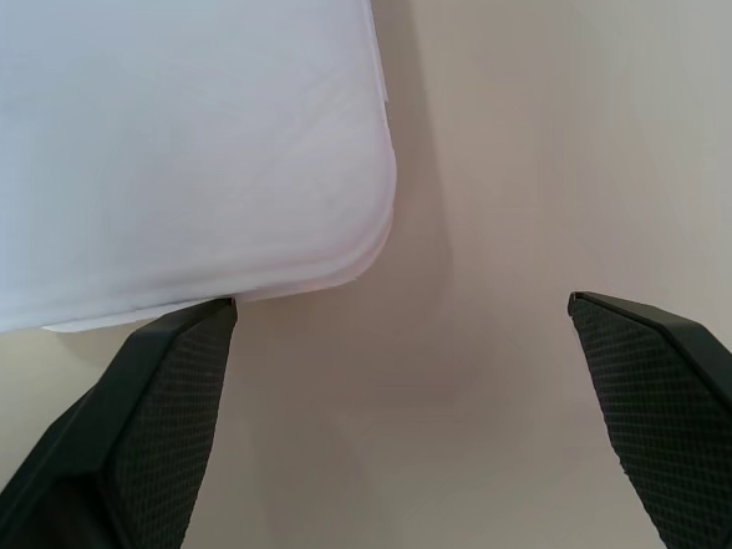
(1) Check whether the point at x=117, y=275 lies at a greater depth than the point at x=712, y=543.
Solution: Yes
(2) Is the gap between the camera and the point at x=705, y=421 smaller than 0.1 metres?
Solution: Yes
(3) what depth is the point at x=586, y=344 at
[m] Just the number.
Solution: 0.097
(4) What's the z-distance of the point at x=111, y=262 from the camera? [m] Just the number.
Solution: 0.093
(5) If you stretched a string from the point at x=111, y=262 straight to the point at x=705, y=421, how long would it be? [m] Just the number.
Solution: 0.099
